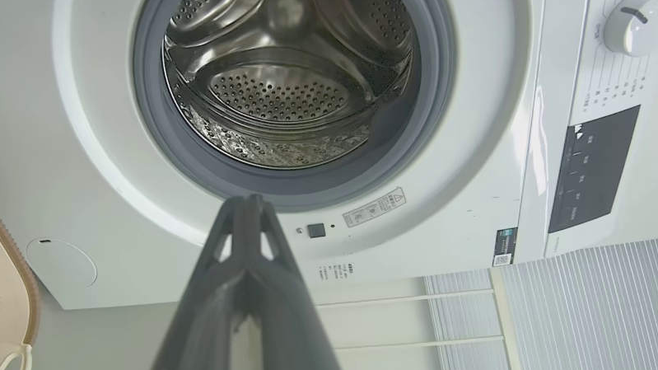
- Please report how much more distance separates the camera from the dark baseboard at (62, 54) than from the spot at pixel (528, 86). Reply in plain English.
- There isn't a dark baseboard in this view.
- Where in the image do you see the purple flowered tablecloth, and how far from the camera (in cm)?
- I can't see the purple flowered tablecloth here.
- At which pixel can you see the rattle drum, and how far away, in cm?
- The camera can't see the rattle drum from here.
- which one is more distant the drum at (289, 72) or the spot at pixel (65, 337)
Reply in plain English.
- Of the drum at (289, 72) and the spot at pixel (65, 337), the more remote from the camera is the drum at (289, 72).
